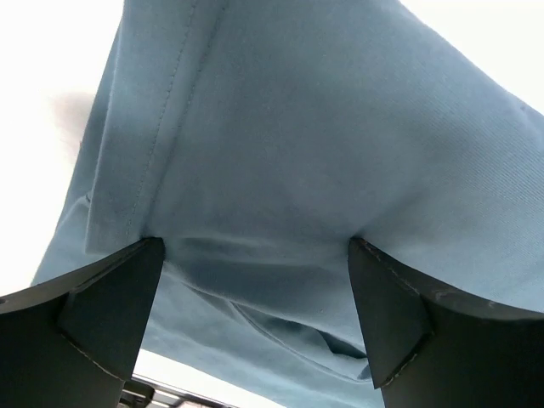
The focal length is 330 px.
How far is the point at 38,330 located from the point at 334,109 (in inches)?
3.86

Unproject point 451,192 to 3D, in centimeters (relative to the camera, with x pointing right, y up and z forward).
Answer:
(6.8, 0.5, 12.2)

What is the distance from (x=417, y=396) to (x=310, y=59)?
9.5 cm

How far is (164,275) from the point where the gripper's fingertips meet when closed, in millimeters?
53

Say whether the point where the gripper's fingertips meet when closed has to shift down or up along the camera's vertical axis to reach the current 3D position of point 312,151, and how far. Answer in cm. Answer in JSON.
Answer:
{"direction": "up", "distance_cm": 3.6}

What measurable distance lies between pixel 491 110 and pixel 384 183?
0.128 ft

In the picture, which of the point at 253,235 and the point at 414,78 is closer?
the point at 414,78

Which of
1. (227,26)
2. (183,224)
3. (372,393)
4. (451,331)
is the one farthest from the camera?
(372,393)

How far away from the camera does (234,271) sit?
0.154 m

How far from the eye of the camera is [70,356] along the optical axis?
3.26 inches

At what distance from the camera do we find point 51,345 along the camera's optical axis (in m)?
0.075

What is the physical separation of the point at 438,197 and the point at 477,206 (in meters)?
0.015

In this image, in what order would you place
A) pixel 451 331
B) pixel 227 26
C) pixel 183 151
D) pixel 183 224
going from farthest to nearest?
pixel 183 224 → pixel 183 151 → pixel 227 26 → pixel 451 331

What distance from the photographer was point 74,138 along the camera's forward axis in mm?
131

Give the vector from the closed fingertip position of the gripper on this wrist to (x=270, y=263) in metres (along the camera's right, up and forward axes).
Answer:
(0.008, -0.008, 0.001)

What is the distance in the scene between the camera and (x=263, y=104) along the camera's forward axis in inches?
4.23

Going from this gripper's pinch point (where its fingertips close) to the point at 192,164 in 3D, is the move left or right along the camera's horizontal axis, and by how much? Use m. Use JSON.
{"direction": "left", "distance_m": 0.021}

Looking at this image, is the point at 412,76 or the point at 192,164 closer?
the point at 412,76

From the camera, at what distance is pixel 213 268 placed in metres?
0.154

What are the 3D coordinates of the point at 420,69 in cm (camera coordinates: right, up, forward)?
(4.5, 4.0, 9.6)

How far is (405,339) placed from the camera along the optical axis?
0.087 m

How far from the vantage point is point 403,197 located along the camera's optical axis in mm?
125

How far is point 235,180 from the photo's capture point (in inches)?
4.90

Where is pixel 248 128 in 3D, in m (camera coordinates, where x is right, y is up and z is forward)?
(-0.006, 0.026, 0.113)

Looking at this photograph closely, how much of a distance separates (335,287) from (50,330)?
0.385 ft

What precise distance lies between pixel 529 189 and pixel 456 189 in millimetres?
24

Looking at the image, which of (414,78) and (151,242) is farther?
(151,242)
